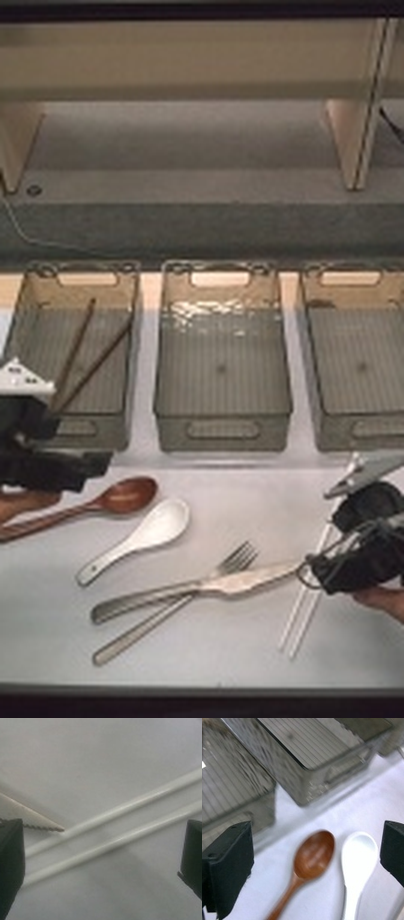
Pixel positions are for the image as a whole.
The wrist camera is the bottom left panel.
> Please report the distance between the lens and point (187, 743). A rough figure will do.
16 centimeters
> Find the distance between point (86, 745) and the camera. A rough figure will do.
16 centimeters
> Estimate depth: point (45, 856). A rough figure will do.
14 centimeters
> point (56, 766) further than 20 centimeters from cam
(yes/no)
no
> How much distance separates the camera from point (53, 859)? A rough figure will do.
14 centimeters
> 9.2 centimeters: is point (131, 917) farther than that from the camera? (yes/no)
yes
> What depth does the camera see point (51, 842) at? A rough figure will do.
14 centimeters
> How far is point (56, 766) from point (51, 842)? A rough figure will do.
5 centimeters
